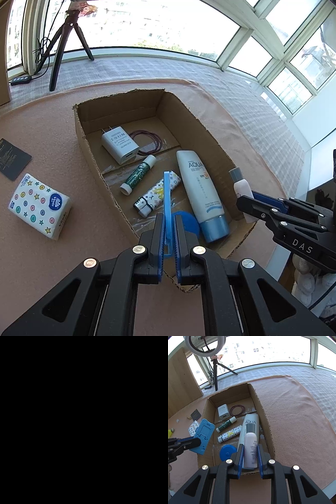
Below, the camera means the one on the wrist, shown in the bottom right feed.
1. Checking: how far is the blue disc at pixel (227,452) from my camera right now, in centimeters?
17.8 cm
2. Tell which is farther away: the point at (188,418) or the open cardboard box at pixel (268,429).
the point at (188,418)
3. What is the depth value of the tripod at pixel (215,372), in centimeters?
36.2 cm
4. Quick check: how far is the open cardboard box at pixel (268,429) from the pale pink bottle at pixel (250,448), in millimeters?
65 mm
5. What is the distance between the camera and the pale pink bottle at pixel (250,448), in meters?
0.109 m
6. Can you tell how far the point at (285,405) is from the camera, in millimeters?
255 mm
